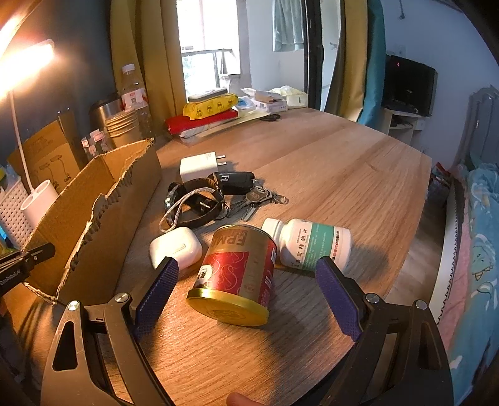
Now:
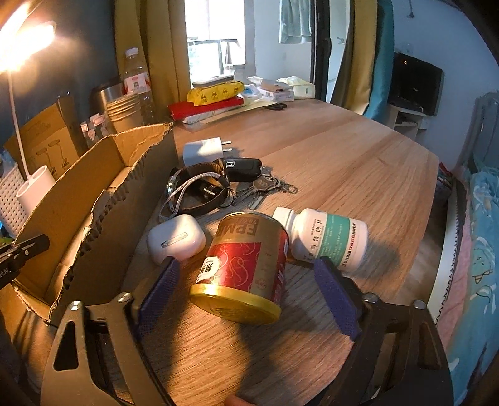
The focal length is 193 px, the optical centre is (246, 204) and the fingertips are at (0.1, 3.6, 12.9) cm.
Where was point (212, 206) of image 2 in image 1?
[208, 219]
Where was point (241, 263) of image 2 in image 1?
[231, 270]
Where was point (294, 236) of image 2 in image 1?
[281, 245]
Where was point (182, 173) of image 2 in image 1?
[180, 188]
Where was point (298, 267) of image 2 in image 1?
[288, 273]
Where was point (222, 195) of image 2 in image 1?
[217, 208]
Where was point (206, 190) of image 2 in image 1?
[202, 204]
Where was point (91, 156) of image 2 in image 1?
[86, 174]
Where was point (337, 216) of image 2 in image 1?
[323, 225]
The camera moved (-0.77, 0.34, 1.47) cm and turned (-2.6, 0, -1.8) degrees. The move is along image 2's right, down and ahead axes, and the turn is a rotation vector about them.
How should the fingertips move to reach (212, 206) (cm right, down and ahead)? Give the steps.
Match in image 1: (208, 219)
Lens distortion: small
Without the rotation = (208, 219) rotated by (2.6, 0, 1.8) degrees = (208, 209)
Shift in x = 208 - 212 = -4 px, too small to triangulate
Depth by eye ≈ 19.4 cm
Right of the camera = (x - centre x) · depth / focal length = (212 - 246) · 19.4 / 193 = -3.4 cm
Down from the camera = (y - centre y) · depth / focal length = (206 - 204) · 19.4 / 193 = 0.2 cm
Offset = (right, down, depth) - fingertips = (-3.4, 0.2, 19.4) - (0.1, 3.6, 12.9) = (-3.5, -3.4, 6.5) cm
Between the fingers? no
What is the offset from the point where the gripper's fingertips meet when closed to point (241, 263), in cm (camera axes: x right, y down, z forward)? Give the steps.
Match in image 1: (231, 270)
Lens distortion: small
Without the rotation = (231, 270) rotated by (2.6, 0, 1.8) degrees = (229, 260)
Shift in x = 229 - 241 = -12 px
Pixels from centre = 229 - 246 = -17 px
Depth = (focal length · move right - pixels from centre · move ahead) / shift = (193 · (-0.77) - (-17) · 1.47) / (-12) = (-148.61 - (-24.99)) / (-12) = -123.62 / (-12) = 10.3 cm
Right of the camera ≈ -0.3 cm
Down from the camera ≈ 3.3 cm
Offset = (right, down, depth) - fingertips = (-0.3, 3.3, 10.3) - (0.1, 3.6, 12.9) = (-0.4, -0.3, -2.6) cm
Between the fingers? maybe
